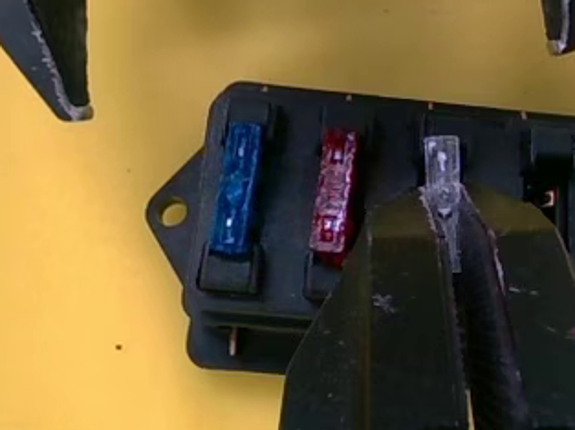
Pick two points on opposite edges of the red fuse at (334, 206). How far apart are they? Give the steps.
Actual size ≈ 2.2 cm
Endpoints: (328, 261), (343, 129)
Apparent size = √((343 - 328)² + (261 - 129)²) = 133 px
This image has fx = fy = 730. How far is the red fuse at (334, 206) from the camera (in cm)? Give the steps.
Depth = focal length × actual size / apparent size = 730 × 2.2 / 133 = 12.1 cm
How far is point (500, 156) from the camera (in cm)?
12.6
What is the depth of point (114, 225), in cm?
13.4
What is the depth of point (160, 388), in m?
0.13
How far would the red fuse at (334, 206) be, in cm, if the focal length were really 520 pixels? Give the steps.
Depth = focal length × actual size / apparent size = 520 × 2.2 / 133 = 8.6 cm
